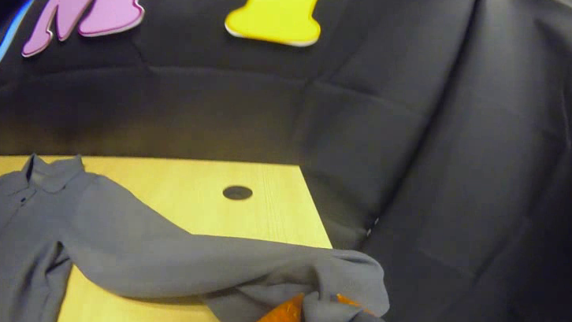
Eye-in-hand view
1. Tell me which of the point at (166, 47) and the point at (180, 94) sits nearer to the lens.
the point at (166, 47)
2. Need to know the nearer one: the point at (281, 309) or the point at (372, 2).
the point at (281, 309)
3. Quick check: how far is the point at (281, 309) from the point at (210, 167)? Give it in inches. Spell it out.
seventeen inches
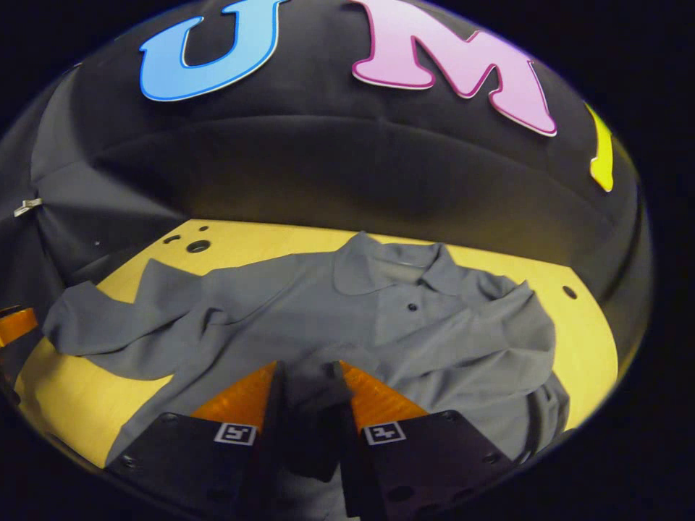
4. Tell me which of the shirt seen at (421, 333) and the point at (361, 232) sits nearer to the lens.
the shirt seen at (421, 333)
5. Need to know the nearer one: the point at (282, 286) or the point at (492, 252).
the point at (282, 286)
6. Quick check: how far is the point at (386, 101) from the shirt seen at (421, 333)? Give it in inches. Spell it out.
fourteen inches
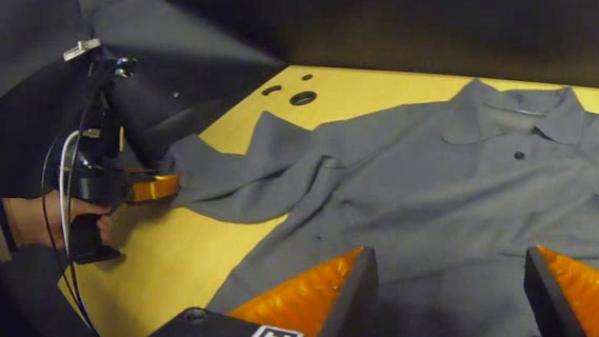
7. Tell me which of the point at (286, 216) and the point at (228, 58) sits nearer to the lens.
the point at (286, 216)
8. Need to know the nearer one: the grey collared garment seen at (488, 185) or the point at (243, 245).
the grey collared garment seen at (488, 185)
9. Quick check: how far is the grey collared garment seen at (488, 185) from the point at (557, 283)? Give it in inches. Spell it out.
ten inches
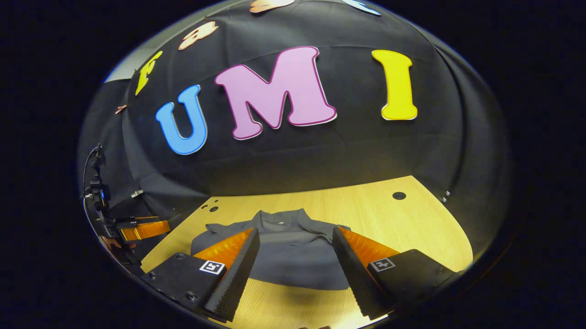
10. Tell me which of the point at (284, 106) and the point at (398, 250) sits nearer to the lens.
the point at (398, 250)
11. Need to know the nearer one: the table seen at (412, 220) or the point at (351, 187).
the table seen at (412, 220)
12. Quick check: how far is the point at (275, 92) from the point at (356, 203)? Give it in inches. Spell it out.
nineteen inches
